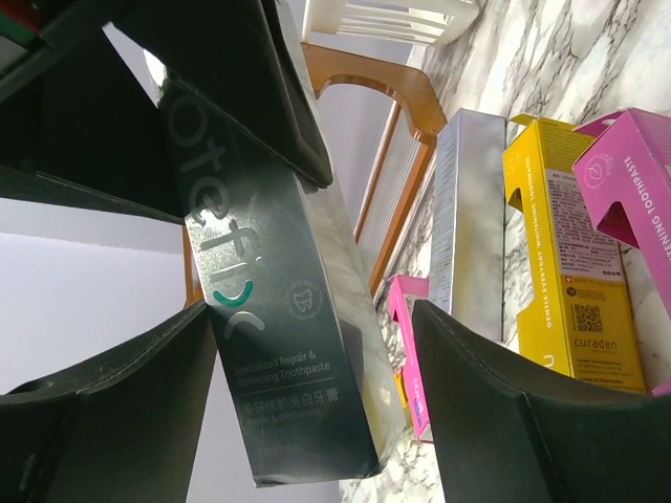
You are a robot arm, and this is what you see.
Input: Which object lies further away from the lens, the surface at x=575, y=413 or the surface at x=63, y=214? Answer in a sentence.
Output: The surface at x=63, y=214 is further.
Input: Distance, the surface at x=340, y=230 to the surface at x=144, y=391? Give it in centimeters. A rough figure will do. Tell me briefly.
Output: Approximately 7 centimetres.
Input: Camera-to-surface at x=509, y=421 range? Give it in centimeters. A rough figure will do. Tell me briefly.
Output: About 6 centimetres.
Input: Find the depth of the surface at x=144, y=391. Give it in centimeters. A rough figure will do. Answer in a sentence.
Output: It's 8 centimetres away.
